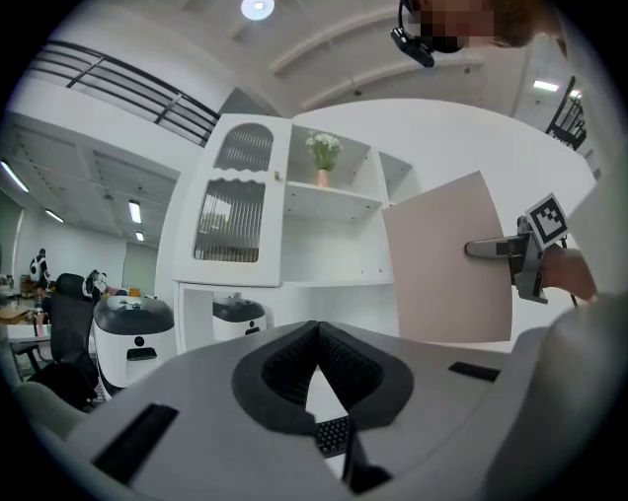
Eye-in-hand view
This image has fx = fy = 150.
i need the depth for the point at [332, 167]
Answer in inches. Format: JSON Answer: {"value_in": 23.1}
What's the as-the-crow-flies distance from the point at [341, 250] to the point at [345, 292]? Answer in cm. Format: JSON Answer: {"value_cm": 39.6}
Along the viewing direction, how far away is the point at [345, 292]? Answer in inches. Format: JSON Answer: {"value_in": 38.5}
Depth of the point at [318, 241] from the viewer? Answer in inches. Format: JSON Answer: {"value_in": 27.5}
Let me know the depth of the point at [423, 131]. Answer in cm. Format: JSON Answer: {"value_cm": 81.8}
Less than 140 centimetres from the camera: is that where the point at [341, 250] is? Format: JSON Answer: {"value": true}
